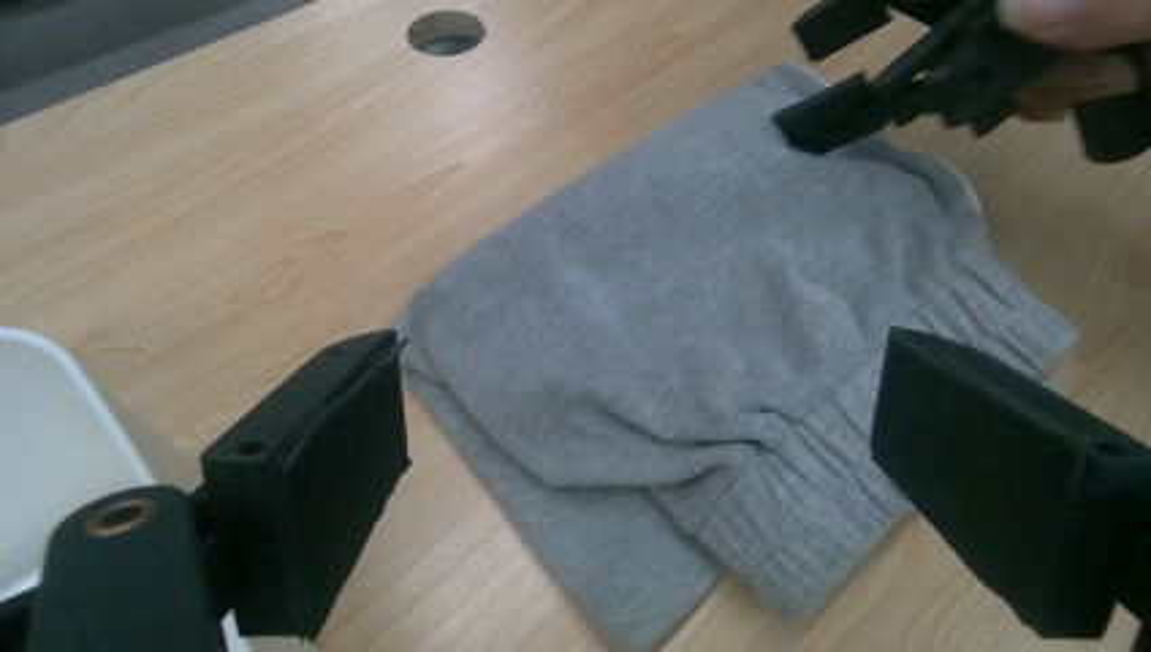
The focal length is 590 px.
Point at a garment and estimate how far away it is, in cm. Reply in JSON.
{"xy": [718, 368], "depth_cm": 21.5}
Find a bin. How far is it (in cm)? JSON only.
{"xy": [52, 436], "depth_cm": 17.9}
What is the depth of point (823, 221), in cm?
23.6
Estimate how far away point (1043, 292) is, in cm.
28.0
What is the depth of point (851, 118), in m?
0.244
